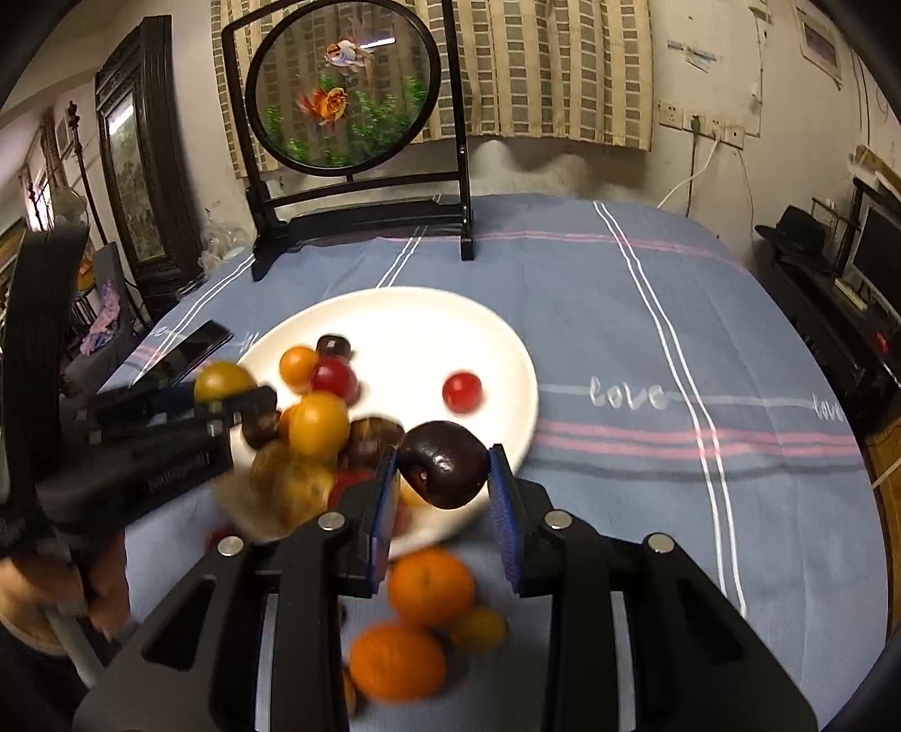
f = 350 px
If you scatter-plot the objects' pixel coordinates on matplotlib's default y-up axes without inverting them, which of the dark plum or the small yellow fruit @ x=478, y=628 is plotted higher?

the small yellow fruit

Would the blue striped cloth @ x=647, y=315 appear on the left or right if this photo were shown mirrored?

left

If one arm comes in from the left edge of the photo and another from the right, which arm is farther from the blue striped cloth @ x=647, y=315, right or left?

left

